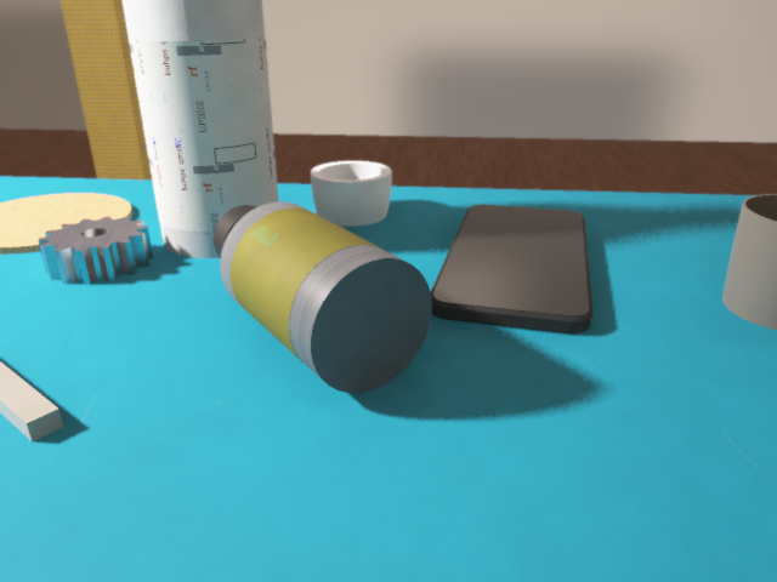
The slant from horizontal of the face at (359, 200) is 86°.
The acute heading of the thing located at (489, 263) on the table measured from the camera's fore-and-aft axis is 14°.
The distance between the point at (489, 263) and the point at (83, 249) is 197 millimeters.
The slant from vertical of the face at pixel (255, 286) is 13°.
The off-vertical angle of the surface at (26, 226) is 90°.
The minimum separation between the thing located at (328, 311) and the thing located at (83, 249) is 53 millimeters.
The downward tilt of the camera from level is 26°.
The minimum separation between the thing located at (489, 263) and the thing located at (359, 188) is 48 millimeters.
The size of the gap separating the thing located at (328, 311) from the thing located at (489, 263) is 29 millimeters.
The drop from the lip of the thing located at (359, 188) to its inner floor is 26 millimeters.
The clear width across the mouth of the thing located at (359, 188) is 40 millimeters.
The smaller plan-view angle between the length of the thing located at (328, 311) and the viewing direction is 35°.
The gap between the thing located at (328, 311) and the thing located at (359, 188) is 77 millimeters.
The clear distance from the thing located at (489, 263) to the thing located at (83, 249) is 151 millimeters.
